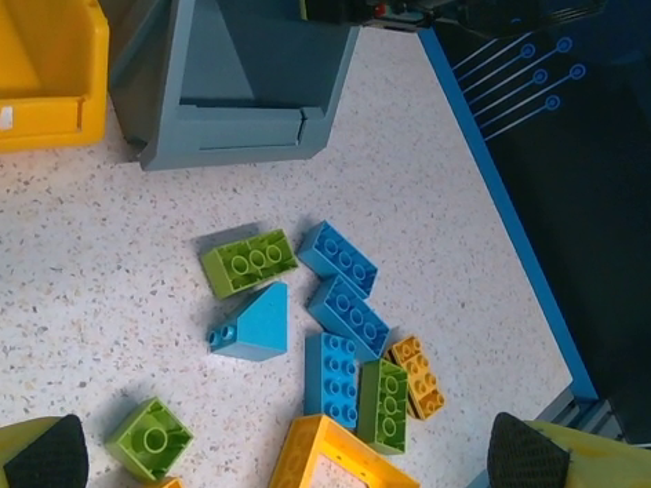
So how far is pixel (607, 286) from the green brick located at (149, 437) (m)? No need to be exact.
Answer: Just about 0.59 m.
Straight-line distance, pixel (226, 444) to pixel (626, 287) (m)? No need to be exact.
Answer: It comes to 0.54 m.
Tell me how far into the scene the green brick located at (149, 437) sits, measured from the camera. I need it in m. No need to be exact.
Answer: Roughly 0.28 m.
